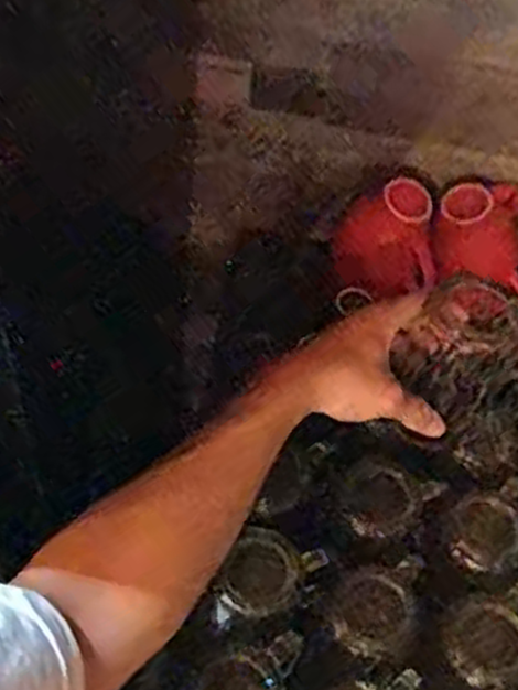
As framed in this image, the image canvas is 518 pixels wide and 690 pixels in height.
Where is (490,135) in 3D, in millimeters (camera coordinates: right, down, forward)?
(210, -188, 816)

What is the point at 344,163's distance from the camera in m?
0.853

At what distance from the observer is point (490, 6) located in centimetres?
72.6

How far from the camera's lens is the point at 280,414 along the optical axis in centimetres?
52.0

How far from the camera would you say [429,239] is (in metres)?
0.797

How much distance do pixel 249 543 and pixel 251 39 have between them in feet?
1.437

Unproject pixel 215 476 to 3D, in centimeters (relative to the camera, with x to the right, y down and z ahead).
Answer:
(-2.4, 7.4, 48.6)

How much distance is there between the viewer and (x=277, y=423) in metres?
0.520

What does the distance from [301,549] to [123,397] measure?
257 millimetres

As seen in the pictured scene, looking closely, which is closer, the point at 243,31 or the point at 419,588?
the point at 419,588

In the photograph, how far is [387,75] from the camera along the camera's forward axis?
0.792 metres

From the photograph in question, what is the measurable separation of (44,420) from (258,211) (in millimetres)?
311

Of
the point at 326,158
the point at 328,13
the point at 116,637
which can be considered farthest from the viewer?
the point at 326,158

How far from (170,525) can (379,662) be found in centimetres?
18.2

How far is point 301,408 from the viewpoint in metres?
0.536

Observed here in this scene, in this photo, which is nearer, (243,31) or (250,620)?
(250,620)

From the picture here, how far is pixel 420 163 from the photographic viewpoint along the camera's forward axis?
843mm

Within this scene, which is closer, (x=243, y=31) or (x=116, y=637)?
(x=116, y=637)

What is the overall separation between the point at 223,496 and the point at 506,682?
0.230 metres

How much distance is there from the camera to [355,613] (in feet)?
1.842

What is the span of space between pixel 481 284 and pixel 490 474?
0.139 meters

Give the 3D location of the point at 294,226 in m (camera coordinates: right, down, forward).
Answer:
(0.036, -0.118, 0.905)

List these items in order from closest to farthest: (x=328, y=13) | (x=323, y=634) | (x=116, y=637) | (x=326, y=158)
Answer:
(x=116, y=637) < (x=323, y=634) < (x=328, y=13) < (x=326, y=158)
